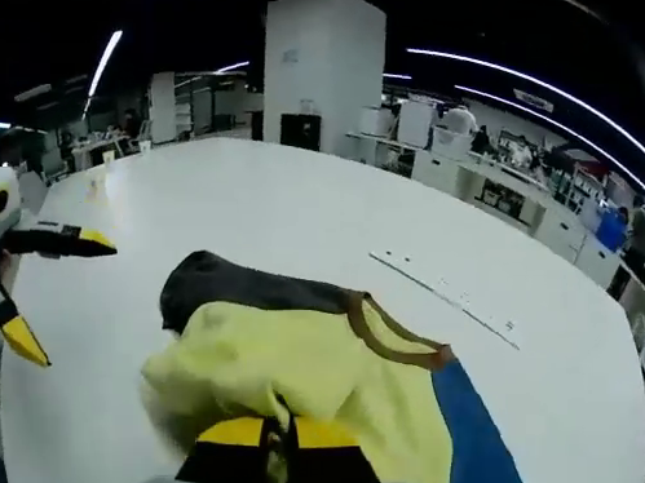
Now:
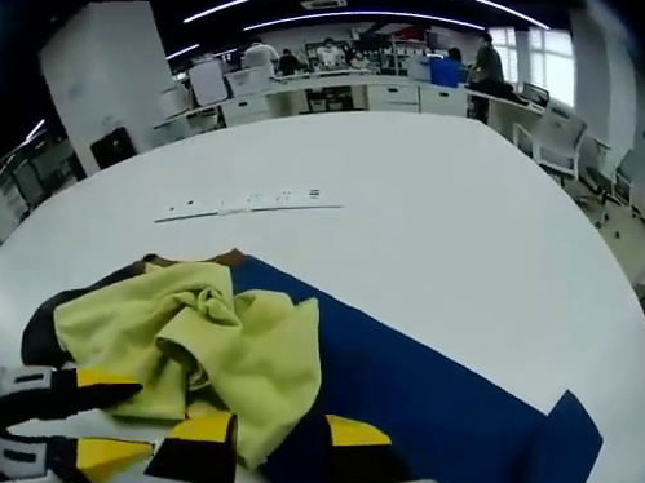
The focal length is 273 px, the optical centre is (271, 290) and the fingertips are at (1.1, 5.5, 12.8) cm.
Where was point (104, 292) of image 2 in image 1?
[326, 319]
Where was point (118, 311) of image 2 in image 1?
[340, 347]
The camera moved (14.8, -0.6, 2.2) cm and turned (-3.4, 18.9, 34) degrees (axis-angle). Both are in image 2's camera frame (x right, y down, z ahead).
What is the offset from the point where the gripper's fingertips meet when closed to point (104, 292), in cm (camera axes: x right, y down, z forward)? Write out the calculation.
Match in image 1: (326, 319)
Lens distortion: too large to triangulate
Depth ≈ 24.0 cm
Right of the camera ≈ -17.1 cm
Down from the camera ≈ 0.2 cm
Offset = (right, down, depth) - fingertips = (-17.1, 0.2, 24.0) - (1.1, 5.5, 12.8) = (-18.2, -5.3, 11.2) cm
Is that point where the fingertips would close? no
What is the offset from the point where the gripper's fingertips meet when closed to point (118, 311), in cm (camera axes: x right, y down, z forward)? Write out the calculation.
Match in image 1: (340, 347)
Lens distortion: too large to triangulate
Depth ≈ 22.2 cm
Right of the camera ≈ -14.1 cm
Down from the camera ≈ 2.0 cm
Offset = (right, down, depth) - fingertips = (-14.1, 2.0, 22.2) - (1.1, 5.5, 12.8) = (-15.2, -3.5, 9.4) cm
Is that point where the fingertips would close? no
